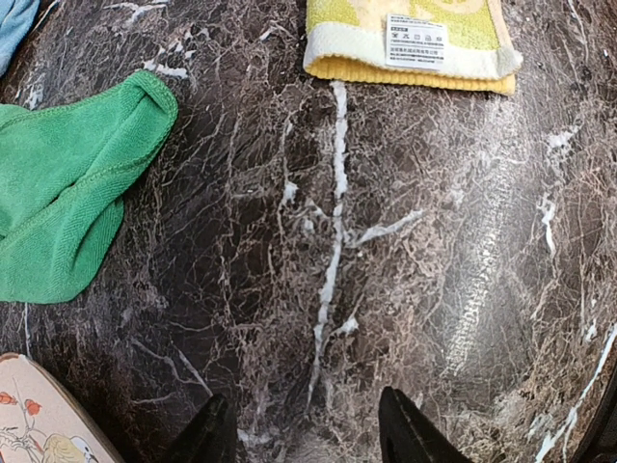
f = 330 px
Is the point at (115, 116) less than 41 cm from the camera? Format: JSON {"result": true}
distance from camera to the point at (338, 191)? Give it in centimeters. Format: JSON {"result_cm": 15.7}
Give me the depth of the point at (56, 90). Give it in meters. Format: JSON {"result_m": 0.195}
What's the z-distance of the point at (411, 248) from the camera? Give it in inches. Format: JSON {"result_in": 5.9}
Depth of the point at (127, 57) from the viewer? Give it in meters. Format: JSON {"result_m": 0.183}
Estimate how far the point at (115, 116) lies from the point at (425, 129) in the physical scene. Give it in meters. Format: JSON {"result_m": 0.173}
